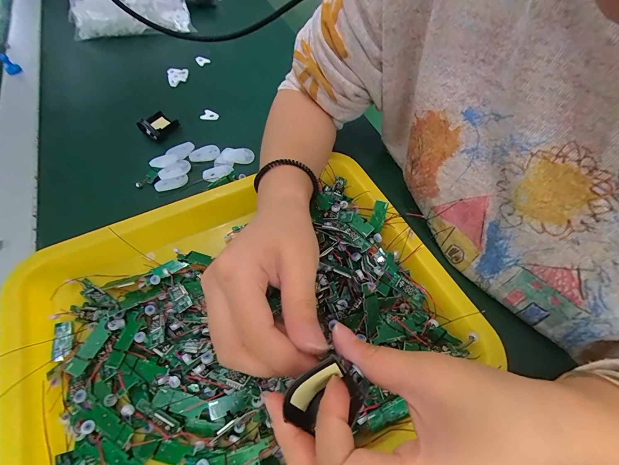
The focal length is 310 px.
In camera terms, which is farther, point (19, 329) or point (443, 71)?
point (19, 329)

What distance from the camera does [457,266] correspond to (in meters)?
0.288

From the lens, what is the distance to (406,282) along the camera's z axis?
0.254 meters

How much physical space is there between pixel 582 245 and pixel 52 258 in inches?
15.63

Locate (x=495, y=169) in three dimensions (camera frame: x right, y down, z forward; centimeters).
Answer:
(13.0, -4.4, 21.6)

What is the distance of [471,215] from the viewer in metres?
0.250

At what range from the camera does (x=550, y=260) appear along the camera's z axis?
21.3 centimetres

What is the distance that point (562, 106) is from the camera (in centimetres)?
17.1

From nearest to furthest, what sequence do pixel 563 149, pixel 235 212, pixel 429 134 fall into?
pixel 563 149, pixel 429 134, pixel 235 212

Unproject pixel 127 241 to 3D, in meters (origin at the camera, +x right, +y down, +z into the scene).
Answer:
(-0.168, 0.009, 0.285)

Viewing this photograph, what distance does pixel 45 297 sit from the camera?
0.866 feet

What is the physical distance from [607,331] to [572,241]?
7.3 centimetres

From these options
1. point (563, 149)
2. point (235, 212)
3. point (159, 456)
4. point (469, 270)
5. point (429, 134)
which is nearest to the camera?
point (563, 149)

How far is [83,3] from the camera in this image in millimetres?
517

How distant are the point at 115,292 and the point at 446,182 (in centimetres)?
29.8

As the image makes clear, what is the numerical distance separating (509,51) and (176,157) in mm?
327

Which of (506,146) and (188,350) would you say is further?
(188,350)

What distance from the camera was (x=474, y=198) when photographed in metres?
0.239

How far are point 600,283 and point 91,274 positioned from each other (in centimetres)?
39.1

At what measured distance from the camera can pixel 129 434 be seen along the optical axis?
0.210 metres

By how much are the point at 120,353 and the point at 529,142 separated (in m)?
0.318

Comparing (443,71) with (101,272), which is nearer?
(443,71)

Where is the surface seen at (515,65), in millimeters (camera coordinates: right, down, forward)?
(117, -94, 175)
